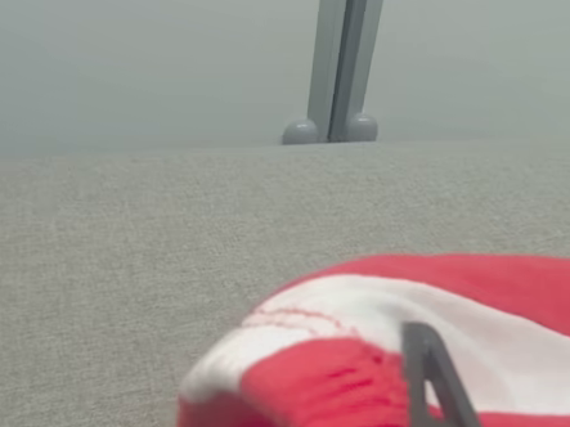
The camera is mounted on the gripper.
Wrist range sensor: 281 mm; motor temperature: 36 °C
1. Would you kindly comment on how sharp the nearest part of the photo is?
The nearest part of the photo looks blurry and out of focus.
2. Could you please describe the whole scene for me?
A piece of red and white striped fabric lies in the foreground, with a dark gripper part in front of it. Behind it is a grey, textured surface, and at the back there is a pale wall or panel with grey upright strips that have rounded pieces at their base.
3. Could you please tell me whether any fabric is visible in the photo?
Yes, there is.
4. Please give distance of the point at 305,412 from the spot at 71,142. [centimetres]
59.9 centimetres
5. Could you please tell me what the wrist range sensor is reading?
The wrist range sensor is reading 281 mm.
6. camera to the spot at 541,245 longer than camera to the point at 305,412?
Yes
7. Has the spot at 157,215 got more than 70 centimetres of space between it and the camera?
No
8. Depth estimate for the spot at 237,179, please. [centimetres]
34.8 centimetres
